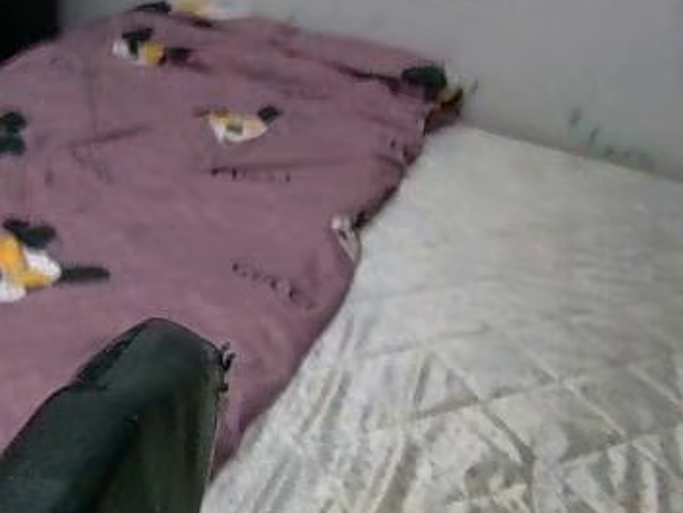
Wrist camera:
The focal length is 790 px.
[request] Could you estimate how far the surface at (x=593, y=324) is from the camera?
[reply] around 88.1 centimeters
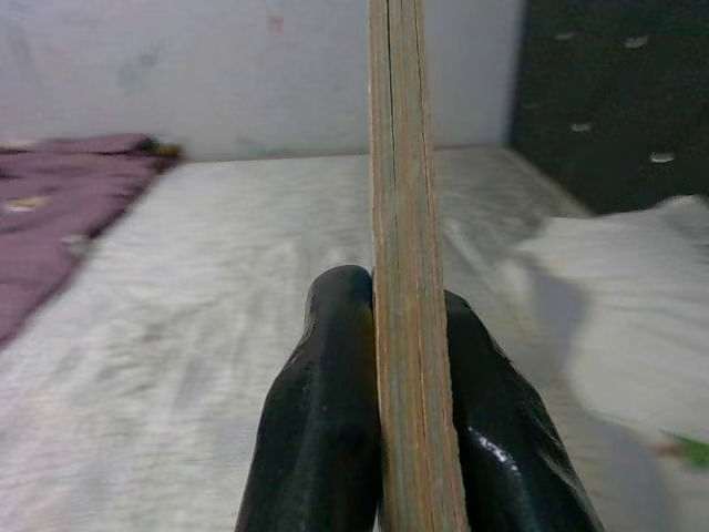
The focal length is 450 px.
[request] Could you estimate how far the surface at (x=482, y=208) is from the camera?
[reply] around 106.7 centimeters
